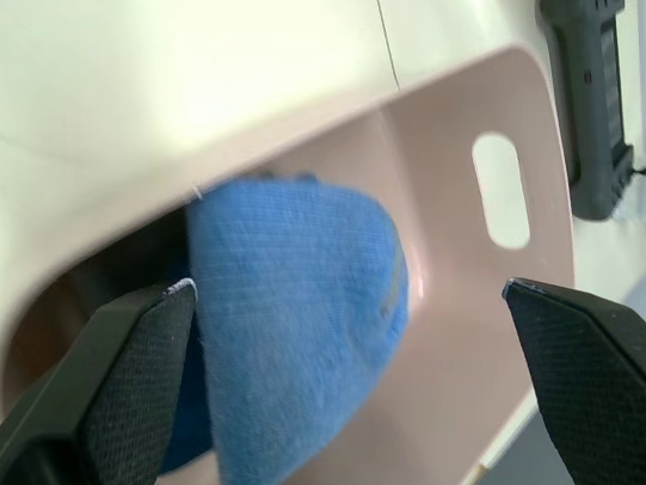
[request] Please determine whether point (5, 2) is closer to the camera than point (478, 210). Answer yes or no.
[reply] Yes
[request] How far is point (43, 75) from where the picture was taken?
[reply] ~163 millimetres
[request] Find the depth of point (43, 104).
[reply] ~164 millimetres
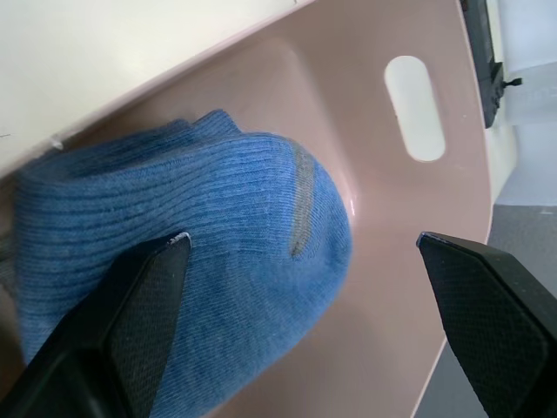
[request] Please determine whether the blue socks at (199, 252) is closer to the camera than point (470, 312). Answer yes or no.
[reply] No
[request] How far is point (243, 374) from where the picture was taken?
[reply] ~119 millimetres
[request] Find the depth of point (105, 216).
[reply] ~79 millimetres
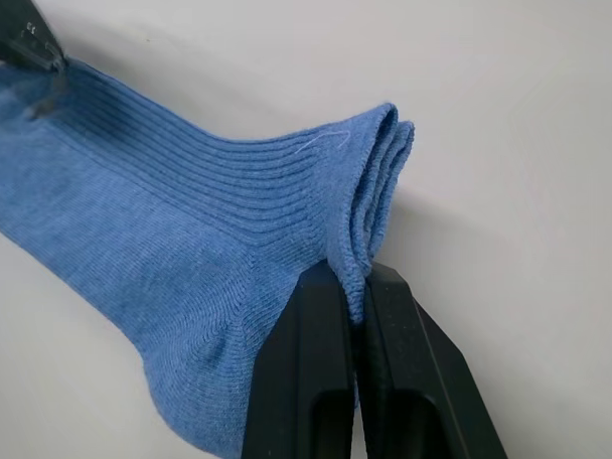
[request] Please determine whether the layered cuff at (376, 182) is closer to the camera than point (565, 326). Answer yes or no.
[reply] Yes
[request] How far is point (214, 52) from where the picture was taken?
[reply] ~200 millimetres
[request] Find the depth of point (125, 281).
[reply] ~119 millimetres
